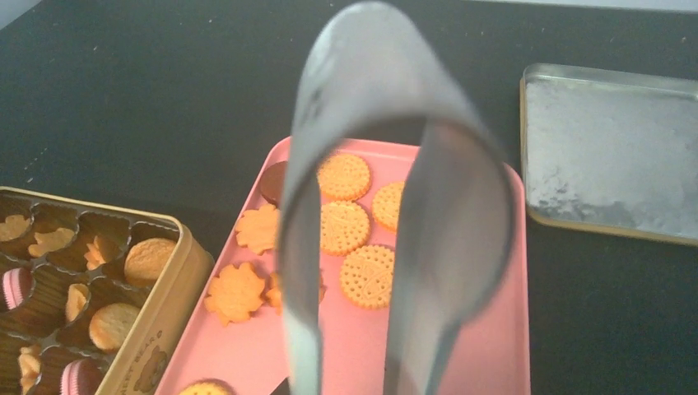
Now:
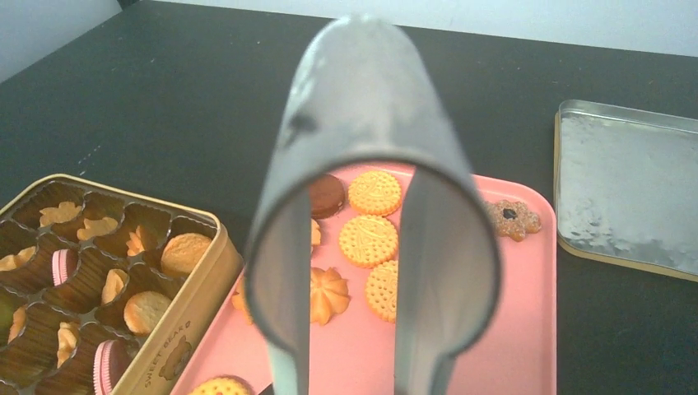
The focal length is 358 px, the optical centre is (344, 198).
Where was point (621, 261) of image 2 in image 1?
[587, 226]
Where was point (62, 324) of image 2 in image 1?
[23, 349]
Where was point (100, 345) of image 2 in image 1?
[67, 366]
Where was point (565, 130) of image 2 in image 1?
[530, 96]
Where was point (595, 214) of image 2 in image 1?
[561, 181]
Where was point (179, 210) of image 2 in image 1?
[138, 215]
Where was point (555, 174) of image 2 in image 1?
[521, 143]
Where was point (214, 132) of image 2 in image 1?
[170, 124]
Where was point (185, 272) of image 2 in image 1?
[152, 279]
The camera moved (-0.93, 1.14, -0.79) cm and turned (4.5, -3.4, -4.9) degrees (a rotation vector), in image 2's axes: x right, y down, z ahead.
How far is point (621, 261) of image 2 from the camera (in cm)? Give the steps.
In image 1: (587, 226)
Lens distortion: small
With the camera's turn undone = (587, 226) rotated by (-4.5, 3.4, 4.9) degrees = (618, 279)
Shift in y = 279 - 261 = 18 px
Pixels from centre = 279 - 198 = 81 px
Depth = (focal length · move down - pixels from centre · move ahead) / shift = (358 · 1.14 - 81 · (-0.79)) / 18 = (408.12 - (-63.99)) / 18 = 472.11 / 18 = 26.2 cm
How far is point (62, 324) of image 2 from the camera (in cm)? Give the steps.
In image 1: (23, 349)
Lens distortion: small
With the camera's turn undone = (23, 349) rotated by (-4.5, 3.4, 4.9) degrees = (37, 347)
Shift in x = 37 - 62 = -25 px
Pixels from centre = 37 - 344 = -307 px
Depth = (focal length · move right - pixels from centre · move ahead) / shift = (358 · (-0.93) - (-307) · (-0.79)) / (-25) = (-332.94 - 242.53) / (-25) = -575.47 / (-25) = 23.0 cm
